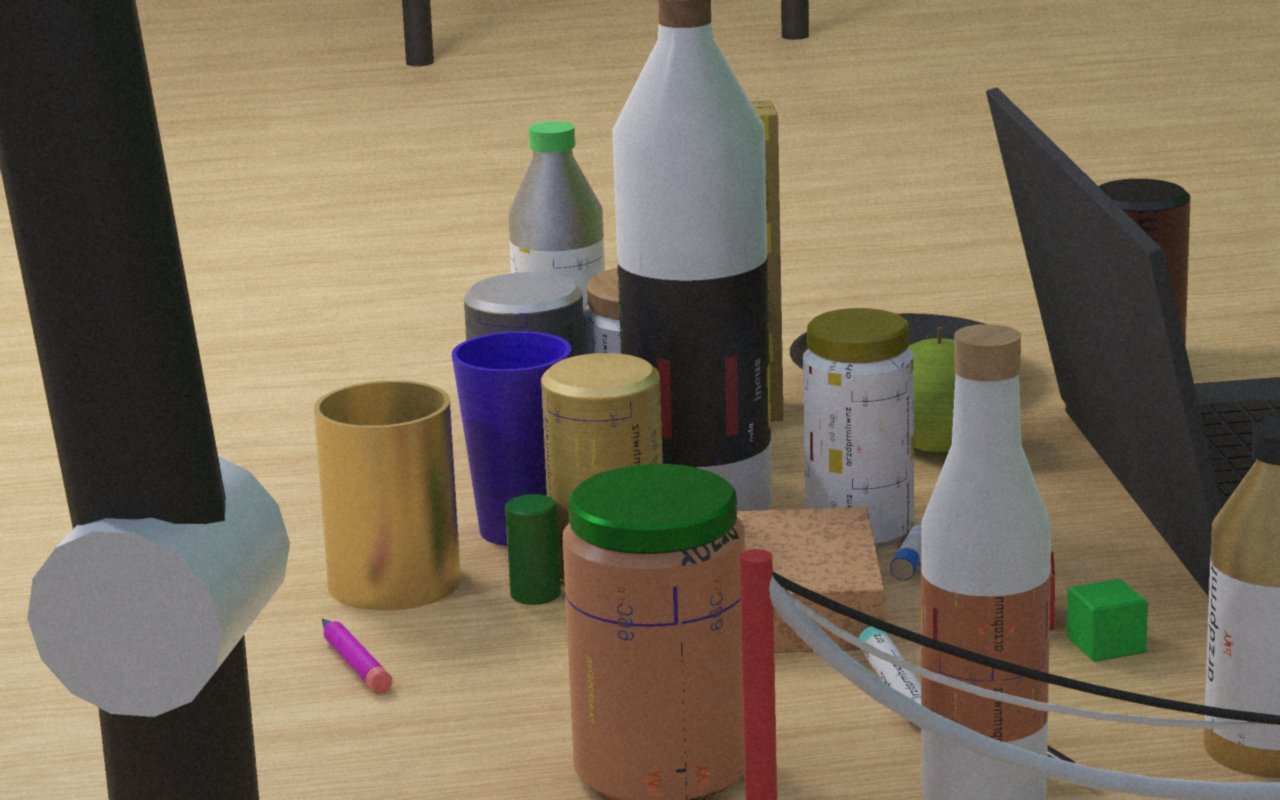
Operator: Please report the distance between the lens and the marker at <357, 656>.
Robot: It's 1.51 m away.
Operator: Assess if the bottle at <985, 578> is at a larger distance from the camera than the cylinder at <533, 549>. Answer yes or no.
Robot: no
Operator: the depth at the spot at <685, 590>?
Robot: That's 1.32 m.
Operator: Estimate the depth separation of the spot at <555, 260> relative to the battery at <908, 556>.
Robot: The gap is 0.24 m.
